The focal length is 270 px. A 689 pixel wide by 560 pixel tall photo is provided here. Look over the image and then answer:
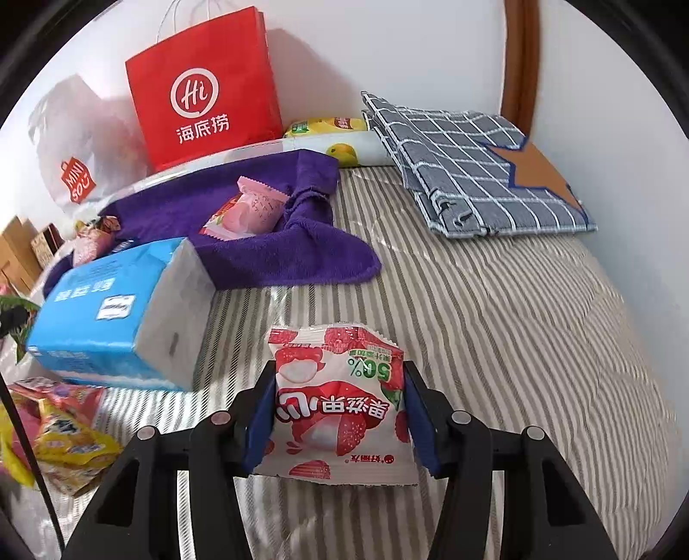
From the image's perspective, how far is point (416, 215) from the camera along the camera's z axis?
0.805 feet

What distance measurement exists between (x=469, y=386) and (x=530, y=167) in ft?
1.079

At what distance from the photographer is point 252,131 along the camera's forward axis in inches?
12.59

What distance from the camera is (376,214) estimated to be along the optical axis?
0.247m

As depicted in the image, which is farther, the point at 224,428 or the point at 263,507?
the point at 263,507

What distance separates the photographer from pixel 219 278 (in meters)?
0.180

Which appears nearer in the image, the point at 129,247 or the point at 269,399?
the point at 269,399

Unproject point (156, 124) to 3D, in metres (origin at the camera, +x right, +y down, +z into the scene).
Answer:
(-0.294, -0.280, 0.277)

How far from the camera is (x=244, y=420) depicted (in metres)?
0.075

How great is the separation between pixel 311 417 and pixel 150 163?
1.719 feet

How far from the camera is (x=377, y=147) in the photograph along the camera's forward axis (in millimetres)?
313

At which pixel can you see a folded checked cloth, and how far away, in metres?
[474, 164], 0.262 metres

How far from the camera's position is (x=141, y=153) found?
32.9cm

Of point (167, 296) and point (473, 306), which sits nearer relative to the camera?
point (167, 296)

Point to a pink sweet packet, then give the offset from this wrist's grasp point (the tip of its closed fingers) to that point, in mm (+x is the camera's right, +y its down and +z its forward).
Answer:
(246,209), offset (-73, -106, 58)

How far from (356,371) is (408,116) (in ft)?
1.308

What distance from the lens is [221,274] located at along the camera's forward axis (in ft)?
0.581

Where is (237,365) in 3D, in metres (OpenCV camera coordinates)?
(-0.060, 0.039, 0.145)

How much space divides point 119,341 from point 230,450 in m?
0.078
